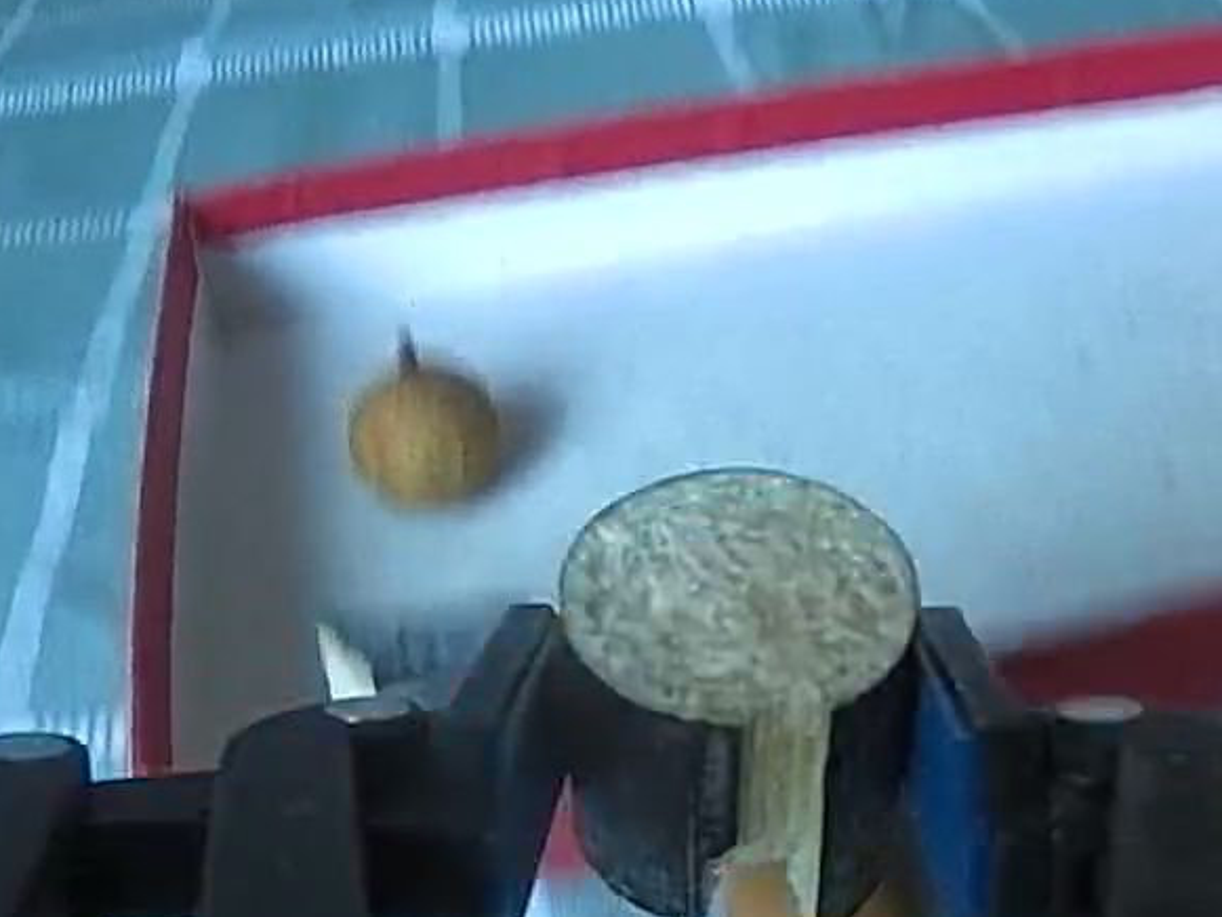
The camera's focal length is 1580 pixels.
[request] Suppose the picture is rotated 270 degrees clockwise. Is the brown longan then in the bottom or top half?
(A) top
(B) bottom
[reply] B
[request] If this photo were printed on thin paper and viewed from the front, which side would the brown longan be on, right or left?
(A) left
(B) right
[reply] A
